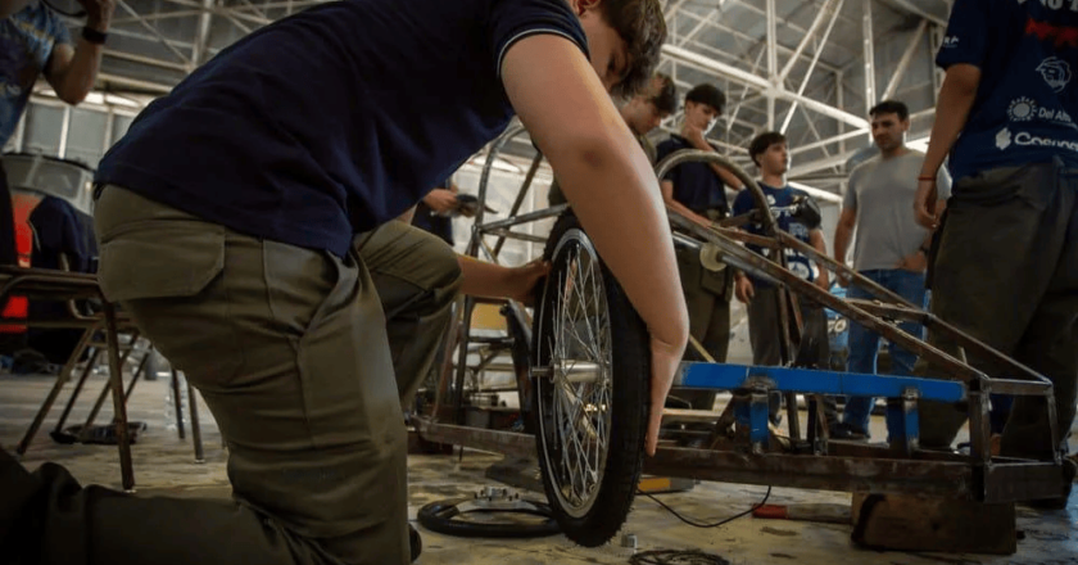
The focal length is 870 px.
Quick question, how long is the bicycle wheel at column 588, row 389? The estimated length of the bicycle wheel at column 588, row 389 is 0.52 m.
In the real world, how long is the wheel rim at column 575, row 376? At full length, the wheel rim at column 575, row 376 measures close to 0.47 m.
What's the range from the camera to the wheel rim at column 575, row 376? The range from the camera to the wheel rim at column 575, row 376 is 1.40 m.
